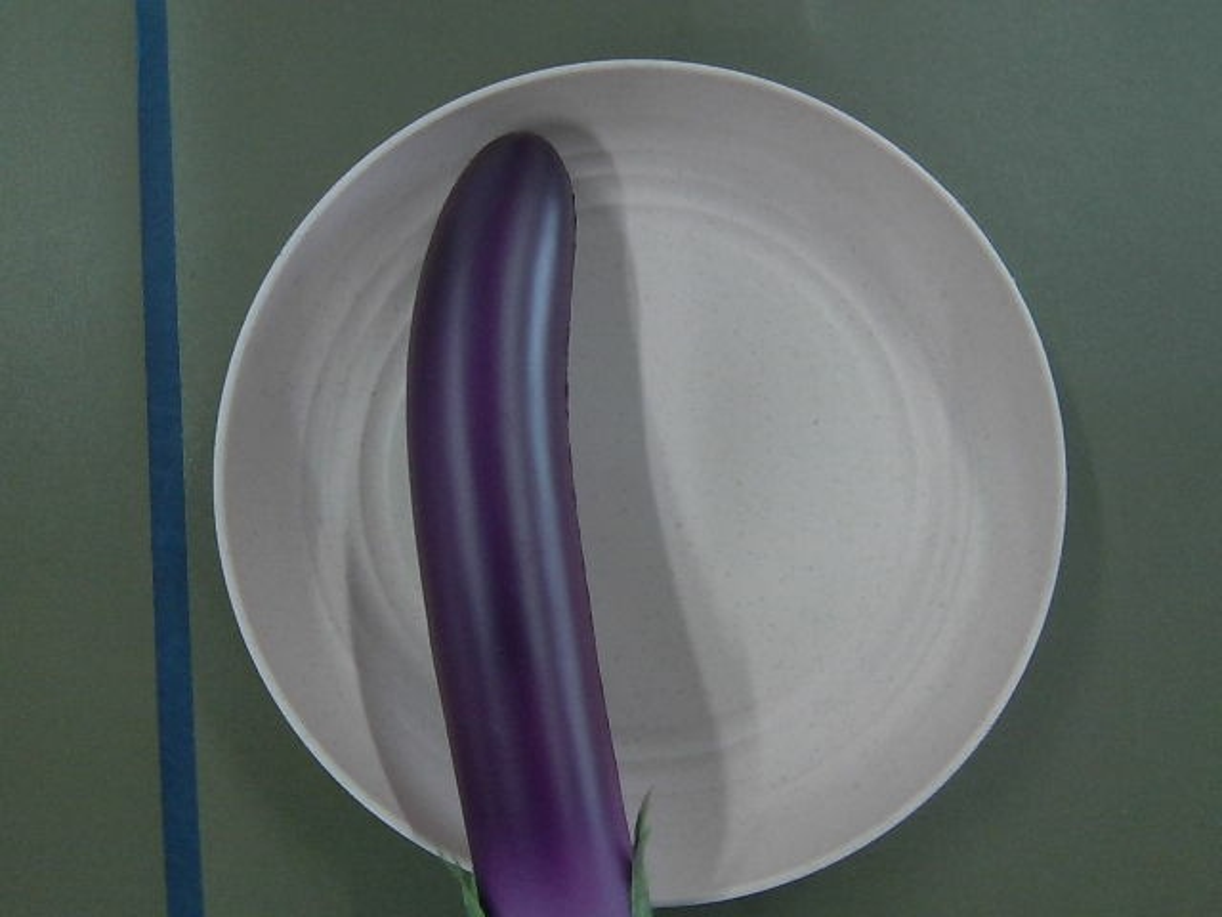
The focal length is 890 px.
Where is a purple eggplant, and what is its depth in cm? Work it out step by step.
Pixel: (493, 501)
Endpoints: (417, 539), (577, 524)
Size in the image = √((577 − 417)² + (539 − 524)²) = 161 px
Real size ≈ 4.0 cm
Distance = focal length × real size ÷ size in the image = 890 × 4.0 ÷ 161 = 22.1 cm
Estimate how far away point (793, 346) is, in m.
0.27
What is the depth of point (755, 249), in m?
0.27
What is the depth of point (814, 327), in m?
0.27
